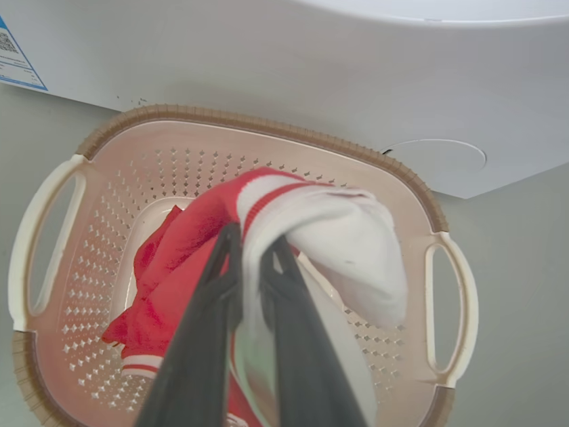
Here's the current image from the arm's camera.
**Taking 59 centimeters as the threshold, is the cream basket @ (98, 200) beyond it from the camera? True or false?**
False

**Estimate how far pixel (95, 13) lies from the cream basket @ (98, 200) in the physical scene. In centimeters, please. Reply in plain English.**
The actual distance between the cream basket @ (98, 200) and pixel (95, 13) is close to 14.8 centimeters.

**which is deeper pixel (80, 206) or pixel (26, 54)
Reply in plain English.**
Given pixel (80, 206) and pixel (26, 54), the farther one from the lens is pixel (26, 54).

